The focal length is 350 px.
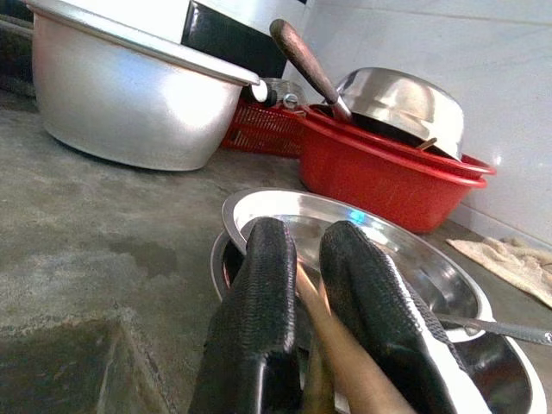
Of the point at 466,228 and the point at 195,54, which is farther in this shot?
the point at 466,228

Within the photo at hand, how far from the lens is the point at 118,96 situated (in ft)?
0.96

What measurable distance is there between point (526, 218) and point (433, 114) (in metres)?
0.26

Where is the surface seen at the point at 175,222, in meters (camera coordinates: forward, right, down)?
(0.263, -0.077, 0.015)

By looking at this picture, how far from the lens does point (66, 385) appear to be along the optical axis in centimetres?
15.9

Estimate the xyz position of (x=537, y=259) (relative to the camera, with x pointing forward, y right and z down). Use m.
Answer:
(0.483, 0.361, 0.078)

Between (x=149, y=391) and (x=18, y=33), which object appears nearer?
(x=149, y=391)

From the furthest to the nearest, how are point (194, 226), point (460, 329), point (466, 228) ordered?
point (466, 228) > point (194, 226) > point (460, 329)

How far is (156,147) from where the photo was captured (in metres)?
0.33

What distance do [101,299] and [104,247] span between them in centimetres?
4.8

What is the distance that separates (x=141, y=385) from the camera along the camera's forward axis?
0.14 metres

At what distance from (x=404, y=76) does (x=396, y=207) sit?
159 millimetres

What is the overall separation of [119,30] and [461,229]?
541 mm

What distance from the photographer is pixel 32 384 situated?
5.80 inches

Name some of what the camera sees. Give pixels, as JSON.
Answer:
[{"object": "thin wooden handle", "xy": [345, 363]}, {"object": "metal spoon", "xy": [501, 328]}]

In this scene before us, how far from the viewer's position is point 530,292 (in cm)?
38.9

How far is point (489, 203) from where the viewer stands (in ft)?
1.84

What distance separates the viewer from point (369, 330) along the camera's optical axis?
0.06 m
